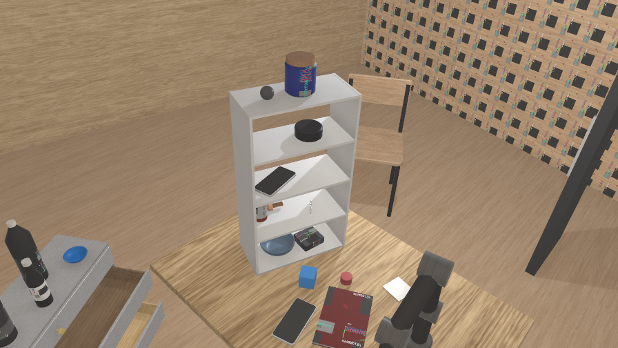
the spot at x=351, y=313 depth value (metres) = 1.39
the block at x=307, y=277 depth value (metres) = 1.45
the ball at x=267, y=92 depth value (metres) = 1.20
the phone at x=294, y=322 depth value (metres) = 1.36
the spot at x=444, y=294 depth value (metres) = 1.47
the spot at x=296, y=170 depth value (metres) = 1.48
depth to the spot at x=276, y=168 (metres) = 1.47
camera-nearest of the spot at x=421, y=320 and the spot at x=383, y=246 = spot at x=421, y=320
